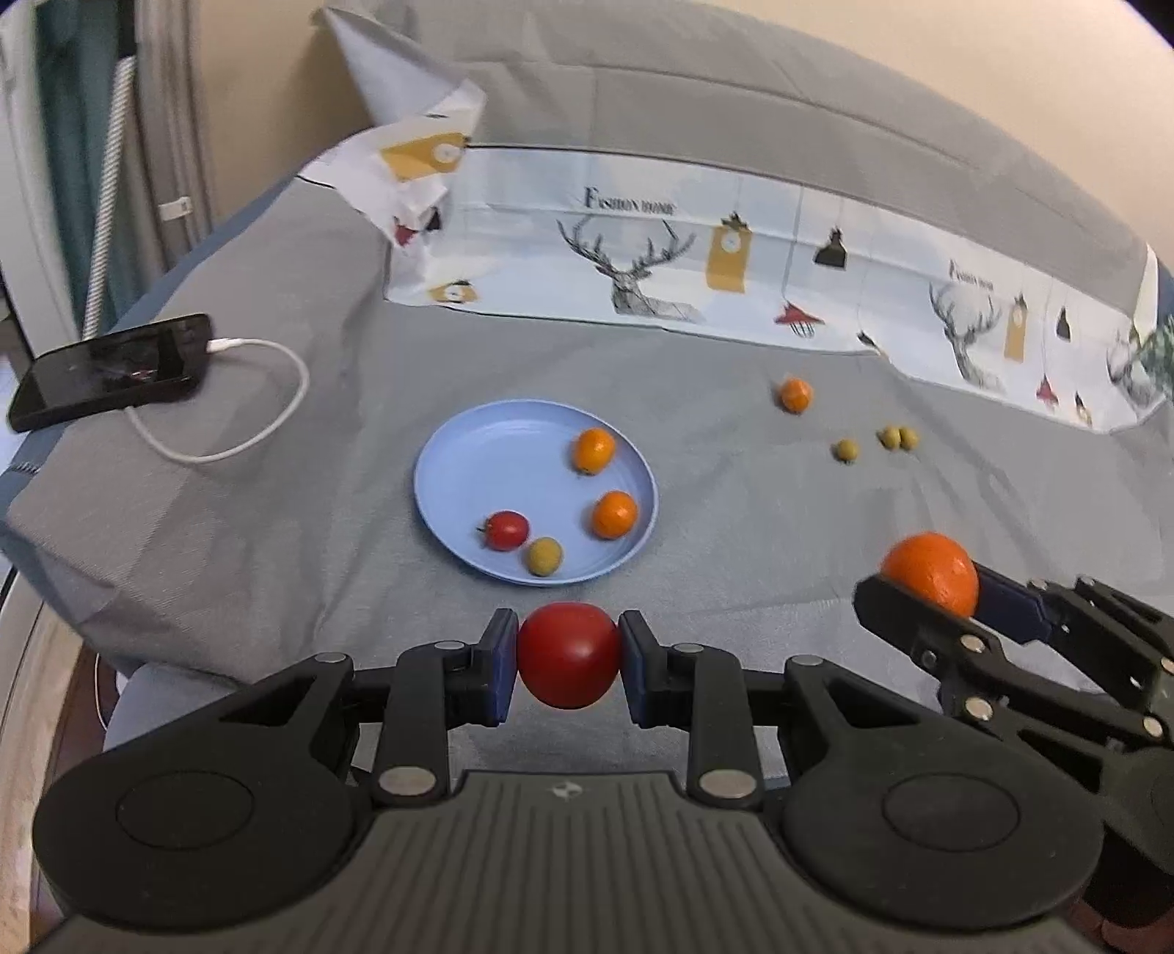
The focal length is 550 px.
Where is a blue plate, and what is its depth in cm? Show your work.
Position in the image: (470, 485)
Endpoints: (415, 464), (655, 522)
Size in pixels = sqrt((655 - 415)^2 + (522 - 464)^2) = 247 px
Physical size ≈ 19.9 cm
Distance from the camera = focal length * physical size / size in pixels = 550 * 19.9 / 247 = 44.3 cm
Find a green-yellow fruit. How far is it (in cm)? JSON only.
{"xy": [545, 556], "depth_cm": 39.7}
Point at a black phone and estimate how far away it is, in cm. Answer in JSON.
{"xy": [111, 371], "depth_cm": 24.7}
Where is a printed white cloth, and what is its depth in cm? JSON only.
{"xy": [734, 257], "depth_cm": 72.5}
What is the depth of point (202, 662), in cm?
24.0
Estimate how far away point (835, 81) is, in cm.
54.7
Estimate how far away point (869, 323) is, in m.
0.753
